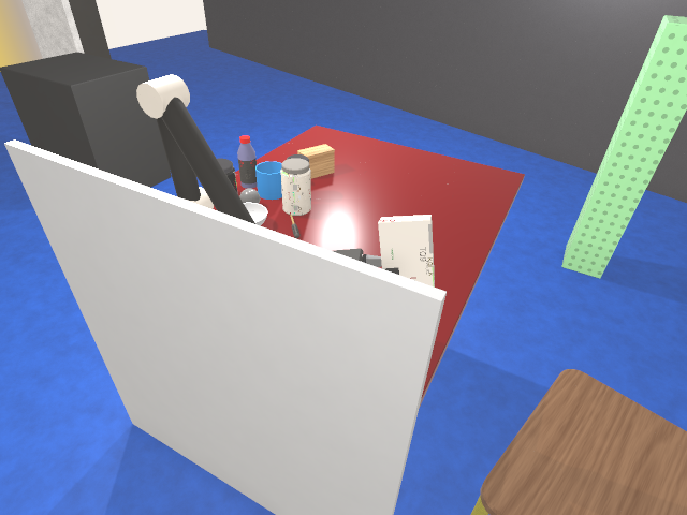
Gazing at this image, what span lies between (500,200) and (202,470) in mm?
1206

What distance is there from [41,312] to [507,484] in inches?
71.21

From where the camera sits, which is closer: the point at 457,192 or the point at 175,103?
the point at 175,103

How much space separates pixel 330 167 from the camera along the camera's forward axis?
1.426 m

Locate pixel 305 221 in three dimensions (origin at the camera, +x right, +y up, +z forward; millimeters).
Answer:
(-105, 99, 1199)

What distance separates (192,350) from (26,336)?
3.877 feet

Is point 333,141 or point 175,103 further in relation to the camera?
point 333,141

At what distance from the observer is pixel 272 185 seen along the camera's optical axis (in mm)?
1259

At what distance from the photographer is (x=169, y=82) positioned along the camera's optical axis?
0.811 m

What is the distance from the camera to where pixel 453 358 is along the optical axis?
1640 mm

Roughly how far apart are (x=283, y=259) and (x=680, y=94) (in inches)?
67.34

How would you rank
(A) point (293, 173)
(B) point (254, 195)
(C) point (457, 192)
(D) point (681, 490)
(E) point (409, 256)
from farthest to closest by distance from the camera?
1. (C) point (457, 192)
2. (B) point (254, 195)
3. (A) point (293, 173)
4. (D) point (681, 490)
5. (E) point (409, 256)

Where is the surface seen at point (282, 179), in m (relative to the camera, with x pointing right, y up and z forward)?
(-0.163, 0.209, 1.166)

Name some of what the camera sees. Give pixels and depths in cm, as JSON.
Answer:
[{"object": "bottle", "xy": [247, 163], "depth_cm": 128.9}, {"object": "jar", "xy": [296, 187], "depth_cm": 116.0}, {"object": "mug", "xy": [268, 181], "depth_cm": 125.2}, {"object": "block", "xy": [320, 159], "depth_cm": 138.4}]

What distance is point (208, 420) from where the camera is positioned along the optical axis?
1.055 m

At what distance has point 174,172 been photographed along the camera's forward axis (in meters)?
0.897

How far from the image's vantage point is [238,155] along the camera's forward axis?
4.200 feet

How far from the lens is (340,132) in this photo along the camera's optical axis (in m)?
1.733
